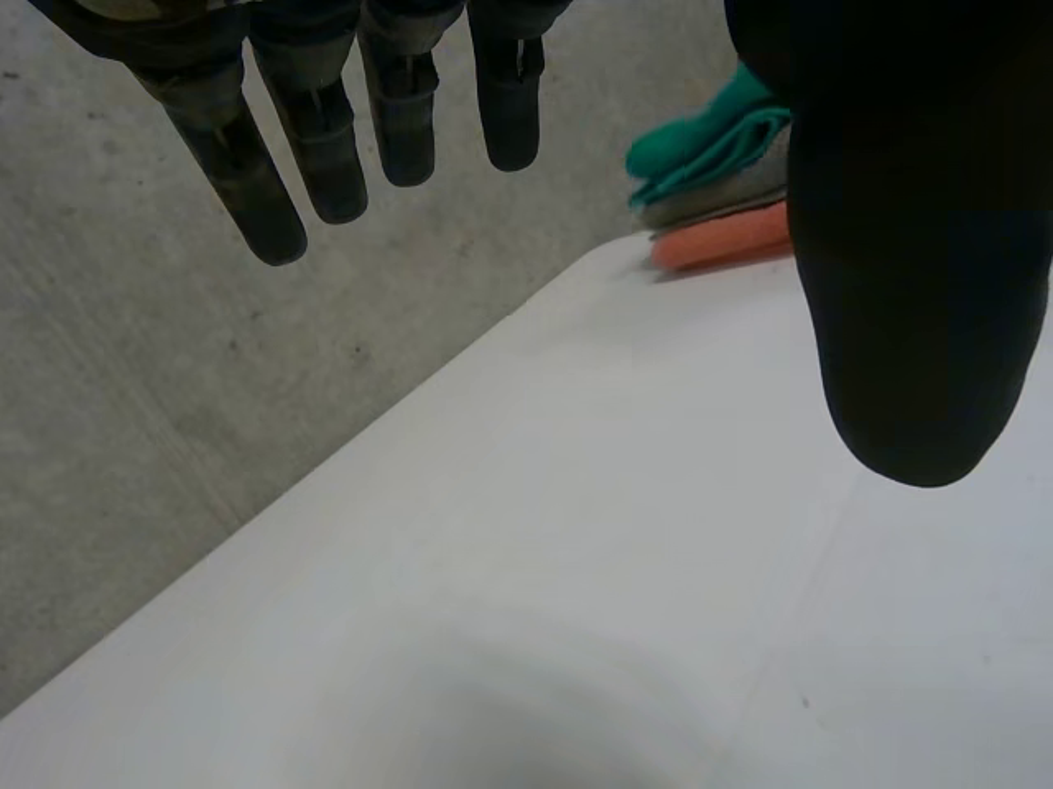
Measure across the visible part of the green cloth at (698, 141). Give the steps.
True span ≈ 6.3 cm
Opposite edges: (682, 119), (723, 175)
Span in pixels = √((723 − 682)² + (175 − 119)²) = 69 px
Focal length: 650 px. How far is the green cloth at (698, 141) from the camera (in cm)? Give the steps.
Distance = focal length × true span ÷ span in pixels = 650 × 6.3 ÷ 69 = 59.3 cm
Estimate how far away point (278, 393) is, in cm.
66.9
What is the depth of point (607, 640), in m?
0.293
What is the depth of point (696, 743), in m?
0.231
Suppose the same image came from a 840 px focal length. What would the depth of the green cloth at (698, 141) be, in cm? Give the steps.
Distance = focal length × true span ÷ span in pixels = 840 × 6.3 ÷ 69 = 76.7 cm
